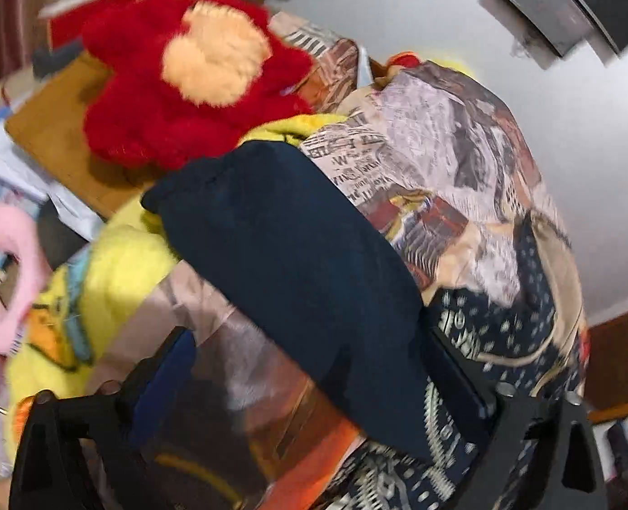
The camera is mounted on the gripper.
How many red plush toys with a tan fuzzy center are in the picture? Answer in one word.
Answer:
One
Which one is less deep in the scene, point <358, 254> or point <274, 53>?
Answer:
Point <358, 254>
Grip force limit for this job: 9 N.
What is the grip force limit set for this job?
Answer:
9 N
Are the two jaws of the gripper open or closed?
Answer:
The gripper's jaws are open, with a wide gap between them.
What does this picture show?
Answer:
A robot gripper is held over a cluttered pile of patterned clothes and fabric, with a dark navy cloth on top, a red plush toy and a yellow cartoon-print cloth nearby.
